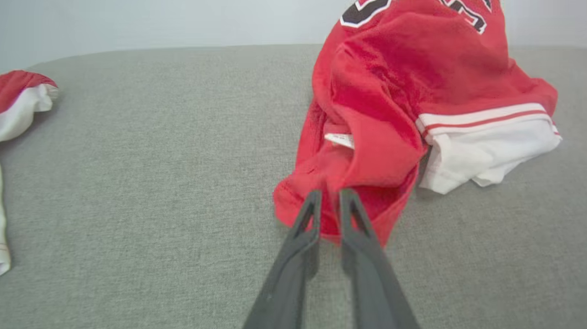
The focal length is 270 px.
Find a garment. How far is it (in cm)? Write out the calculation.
Position in the image: (415, 90)
Endpoints: (336, 23), (441, 194)
Size in pixels = √((441 - 336)² + (194 - 23)²) = 201 px
Real size ≈ 15.6 cm
Distance = focal length · real size / size in pixels = 270 · 15.6 / 201 = 21.0 cm
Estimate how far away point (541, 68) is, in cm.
35.4
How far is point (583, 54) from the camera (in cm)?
43.2
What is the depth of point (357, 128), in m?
0.143
